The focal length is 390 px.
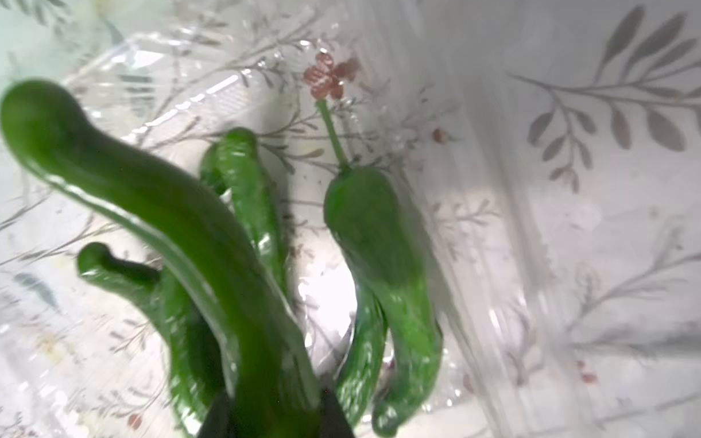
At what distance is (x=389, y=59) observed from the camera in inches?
4.68

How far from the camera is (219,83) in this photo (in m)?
0.123

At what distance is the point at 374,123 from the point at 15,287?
177mm

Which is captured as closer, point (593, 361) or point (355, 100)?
point (355, 100)

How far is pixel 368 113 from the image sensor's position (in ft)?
0.410

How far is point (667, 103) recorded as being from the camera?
0.398 feet

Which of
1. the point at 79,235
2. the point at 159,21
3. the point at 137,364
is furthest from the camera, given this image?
the point at 137,364

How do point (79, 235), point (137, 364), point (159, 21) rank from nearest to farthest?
point (159, 21), point (79, 235), point (137, 364)

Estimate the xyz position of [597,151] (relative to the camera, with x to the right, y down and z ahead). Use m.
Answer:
(0.070, -0.019, 0.127)

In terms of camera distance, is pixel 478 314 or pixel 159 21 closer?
pixel 159 21

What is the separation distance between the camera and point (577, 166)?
0.422 ft

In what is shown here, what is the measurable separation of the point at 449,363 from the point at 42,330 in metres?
0.184

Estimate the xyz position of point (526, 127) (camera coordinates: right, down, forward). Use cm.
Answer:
(5.1, -2.6, 12.5)

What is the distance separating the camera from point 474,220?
13.6cm

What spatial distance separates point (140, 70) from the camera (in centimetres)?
12.2

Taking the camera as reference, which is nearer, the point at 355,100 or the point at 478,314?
the point at 355,100

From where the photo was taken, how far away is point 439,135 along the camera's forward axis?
0.127 meters

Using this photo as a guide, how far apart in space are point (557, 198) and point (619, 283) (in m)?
0.034

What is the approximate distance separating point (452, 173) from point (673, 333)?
85 millimetres

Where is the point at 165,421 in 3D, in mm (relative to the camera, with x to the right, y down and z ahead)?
(-90, 91, 180)

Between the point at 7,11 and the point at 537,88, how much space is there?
179 mm

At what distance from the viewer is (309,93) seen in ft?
0.404

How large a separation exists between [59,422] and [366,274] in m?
0.194
